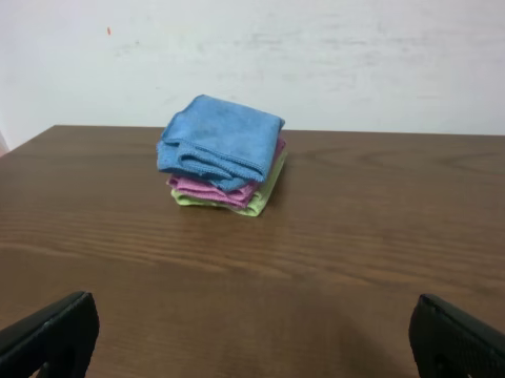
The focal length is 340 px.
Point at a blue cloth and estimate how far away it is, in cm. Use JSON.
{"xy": [217, 146], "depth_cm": 37.5}
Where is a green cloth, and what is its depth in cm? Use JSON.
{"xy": [186, 200], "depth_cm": 42.6}
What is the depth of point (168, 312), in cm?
29.5
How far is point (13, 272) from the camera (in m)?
0.347
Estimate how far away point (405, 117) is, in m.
0.604
